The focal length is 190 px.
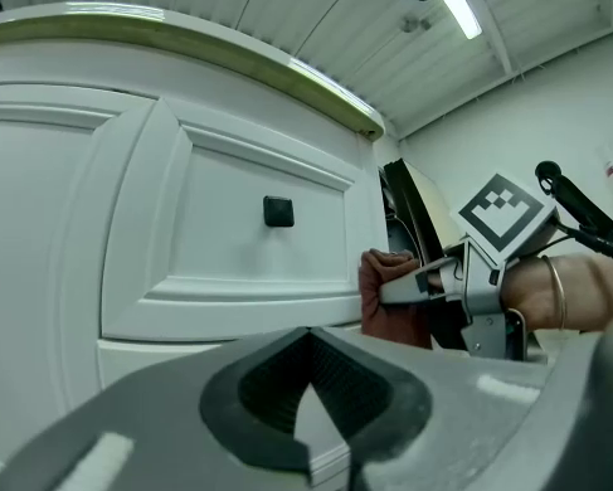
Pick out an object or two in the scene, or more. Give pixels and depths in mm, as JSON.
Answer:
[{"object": "cloth", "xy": [397, 324], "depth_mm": 196}]

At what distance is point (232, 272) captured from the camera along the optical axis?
0.161 metres

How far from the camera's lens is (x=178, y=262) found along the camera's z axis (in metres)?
0.136

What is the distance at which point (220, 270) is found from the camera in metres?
0.156

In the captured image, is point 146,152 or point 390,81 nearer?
point 146,152

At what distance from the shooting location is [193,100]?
0.156 metres

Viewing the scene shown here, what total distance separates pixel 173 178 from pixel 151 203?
29 mm

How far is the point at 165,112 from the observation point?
0.437 feet

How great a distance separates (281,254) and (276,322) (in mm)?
66

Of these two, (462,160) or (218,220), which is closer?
(218,220)

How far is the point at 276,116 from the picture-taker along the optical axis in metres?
0.216

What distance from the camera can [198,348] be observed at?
0.130 m

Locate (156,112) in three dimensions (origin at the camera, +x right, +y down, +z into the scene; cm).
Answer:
(-14.5, -12.7, 12.9)

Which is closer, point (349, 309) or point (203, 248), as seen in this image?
point (203, 248)

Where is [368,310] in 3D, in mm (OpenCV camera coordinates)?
(72, 77, 213)

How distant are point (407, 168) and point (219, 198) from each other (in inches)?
80.55

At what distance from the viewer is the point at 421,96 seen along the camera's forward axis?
1.877 metres
